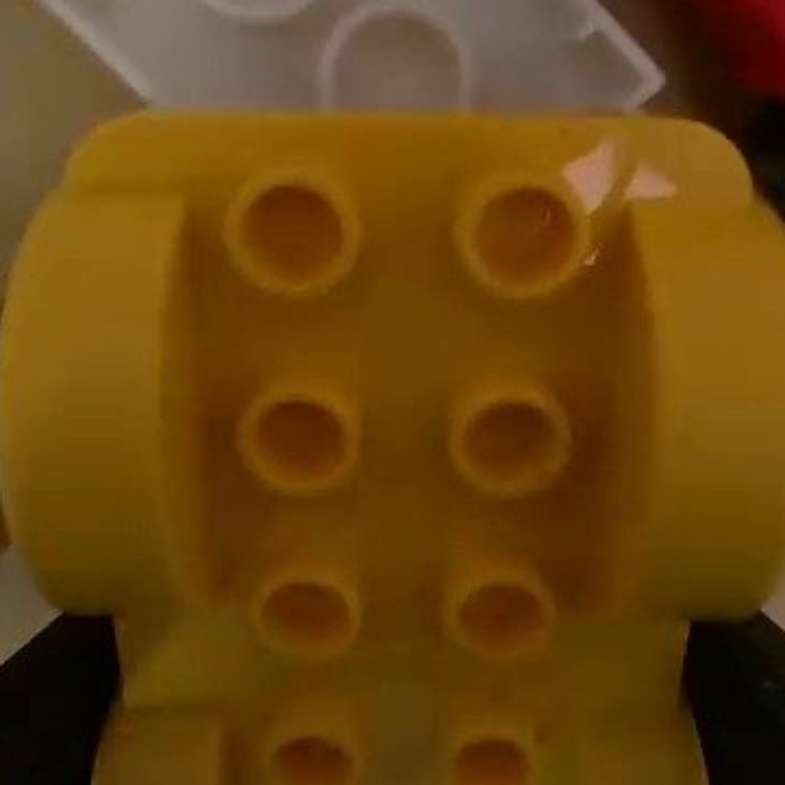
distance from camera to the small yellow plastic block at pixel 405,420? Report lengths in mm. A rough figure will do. 67mm
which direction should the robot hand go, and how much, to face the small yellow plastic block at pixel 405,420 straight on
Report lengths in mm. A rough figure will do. Right 0mm; up 36mm
